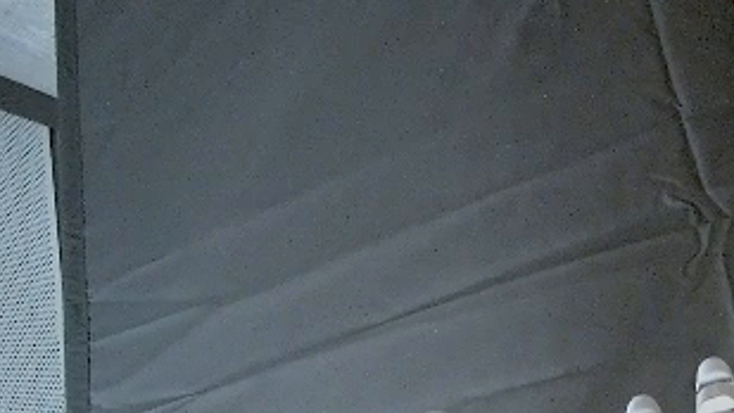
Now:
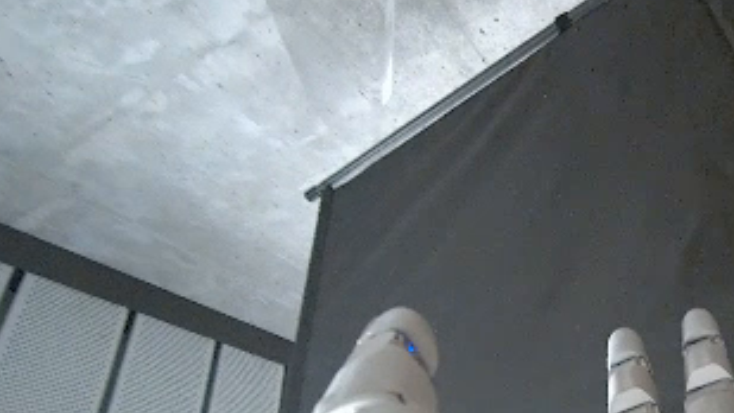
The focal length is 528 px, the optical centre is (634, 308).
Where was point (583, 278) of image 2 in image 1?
[414, 48]
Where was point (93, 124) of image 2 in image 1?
out of view
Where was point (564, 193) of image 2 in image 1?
out of view
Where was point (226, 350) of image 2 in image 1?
out of view
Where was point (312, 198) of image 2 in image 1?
out of view
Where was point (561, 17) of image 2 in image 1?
out of view
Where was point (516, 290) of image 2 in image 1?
[339, 54]
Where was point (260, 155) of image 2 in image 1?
out of view
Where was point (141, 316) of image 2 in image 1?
out of view
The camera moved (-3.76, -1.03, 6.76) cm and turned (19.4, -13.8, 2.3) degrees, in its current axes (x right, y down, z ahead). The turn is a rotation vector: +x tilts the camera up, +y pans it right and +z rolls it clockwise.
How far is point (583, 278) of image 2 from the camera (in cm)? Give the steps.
Match in image 1: (414, 48)
Lens distortion: small, but non-square pixels can throw off triangulation
Depth: about 64.0 cm
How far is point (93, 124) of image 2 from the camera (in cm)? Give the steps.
Match in image 1: out of view, so can't triangulate
Depth: about 94.3 cm
